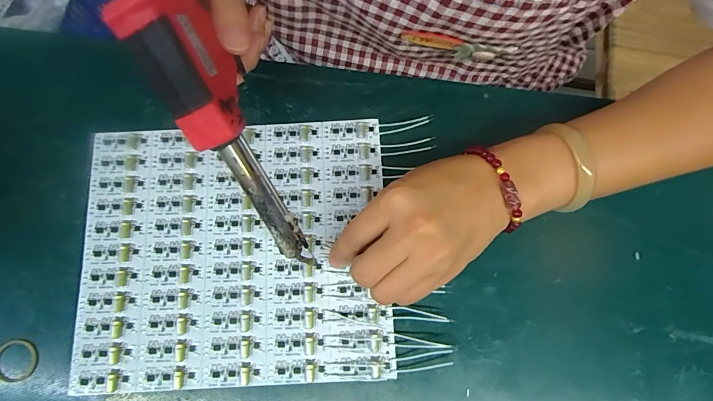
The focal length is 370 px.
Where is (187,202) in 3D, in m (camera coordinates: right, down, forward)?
(-0.133, 0.002, 0.284)

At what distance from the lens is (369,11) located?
234 millimetres

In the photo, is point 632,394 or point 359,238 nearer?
point 359,238

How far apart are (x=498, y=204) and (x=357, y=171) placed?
11.1cm

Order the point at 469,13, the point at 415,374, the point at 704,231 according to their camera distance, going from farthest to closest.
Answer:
1. the point at 704,231
2. the point at 415,374
3. the point at 469,13

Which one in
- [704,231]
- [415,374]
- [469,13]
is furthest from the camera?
[704,231]

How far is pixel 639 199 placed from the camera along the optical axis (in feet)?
0.952

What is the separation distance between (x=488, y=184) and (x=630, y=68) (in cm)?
49.7

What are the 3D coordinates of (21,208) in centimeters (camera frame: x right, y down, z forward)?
(-26.7, 0.6, 28.5)

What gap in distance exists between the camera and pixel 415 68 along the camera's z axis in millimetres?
321

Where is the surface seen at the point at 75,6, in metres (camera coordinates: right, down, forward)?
(-0.560, -0.386, 0.717)

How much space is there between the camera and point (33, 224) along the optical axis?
0.283 metres

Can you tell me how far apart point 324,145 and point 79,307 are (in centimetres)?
22.1

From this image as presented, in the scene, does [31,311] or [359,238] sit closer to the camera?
[359,238]

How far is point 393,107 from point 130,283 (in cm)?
24.7

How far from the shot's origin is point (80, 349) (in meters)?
0.260

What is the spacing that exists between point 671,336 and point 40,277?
0.473m

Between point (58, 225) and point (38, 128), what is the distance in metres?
0.087

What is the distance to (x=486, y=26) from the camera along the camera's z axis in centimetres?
21.9

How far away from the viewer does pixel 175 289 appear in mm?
271

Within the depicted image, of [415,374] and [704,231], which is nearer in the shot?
[415,374]

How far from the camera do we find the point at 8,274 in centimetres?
27.3

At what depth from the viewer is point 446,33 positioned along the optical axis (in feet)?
0.783
